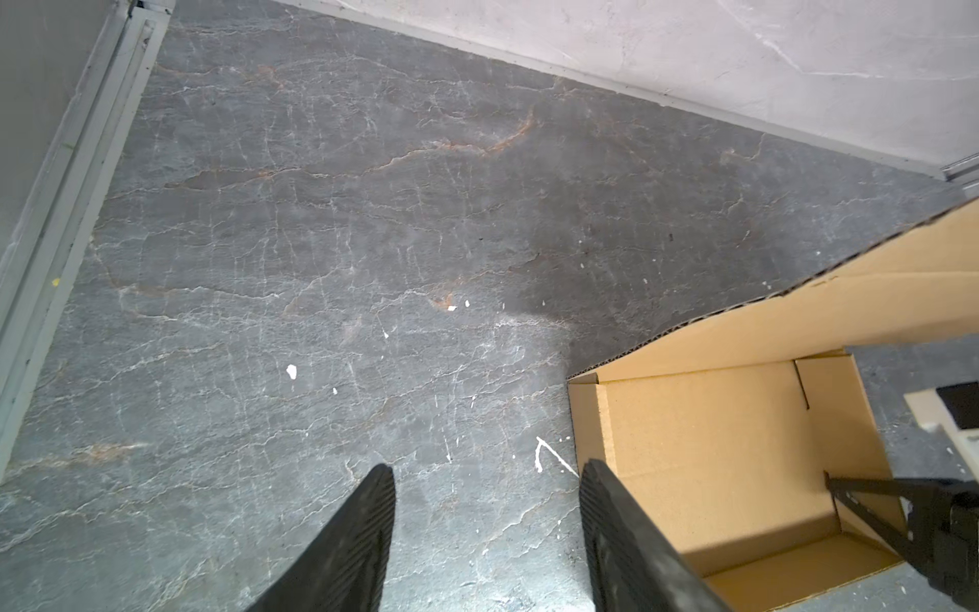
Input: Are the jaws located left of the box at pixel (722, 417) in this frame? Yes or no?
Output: yes
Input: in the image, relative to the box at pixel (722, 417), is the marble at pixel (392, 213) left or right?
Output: left
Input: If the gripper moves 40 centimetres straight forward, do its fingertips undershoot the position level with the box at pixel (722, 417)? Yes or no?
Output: no
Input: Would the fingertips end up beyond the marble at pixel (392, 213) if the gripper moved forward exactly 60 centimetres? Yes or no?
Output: yes
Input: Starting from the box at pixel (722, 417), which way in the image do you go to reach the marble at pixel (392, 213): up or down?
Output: up
